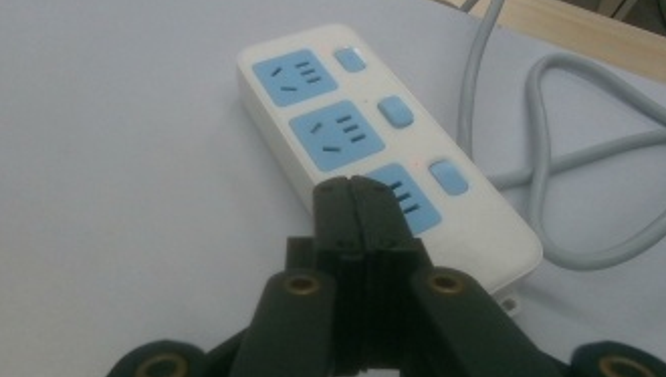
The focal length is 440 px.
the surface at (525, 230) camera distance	18.4 centimetres
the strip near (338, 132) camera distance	20.2 centimetres
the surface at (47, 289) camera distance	17.7 centimetres
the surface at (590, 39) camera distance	35.0 centimetres
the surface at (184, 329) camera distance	17.5 centimetres
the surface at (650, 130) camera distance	26.7 centimetres
